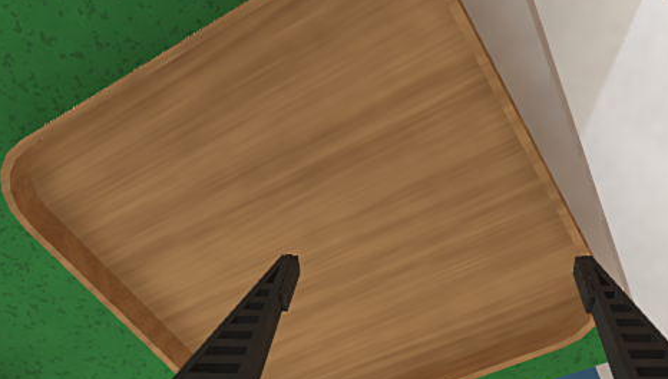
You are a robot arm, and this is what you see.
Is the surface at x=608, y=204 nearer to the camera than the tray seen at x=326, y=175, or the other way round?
the tray seen at x=326, y=175
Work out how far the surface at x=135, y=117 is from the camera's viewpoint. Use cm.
I'd estimate 17.6 cm.
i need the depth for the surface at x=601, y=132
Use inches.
Roughly 37.6 in.
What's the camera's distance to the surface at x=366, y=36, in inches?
Close to 5.9 in.
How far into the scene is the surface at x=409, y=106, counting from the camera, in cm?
The camera is 15.8 cm from the surface at x=409, y=106.
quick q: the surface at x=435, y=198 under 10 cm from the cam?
No
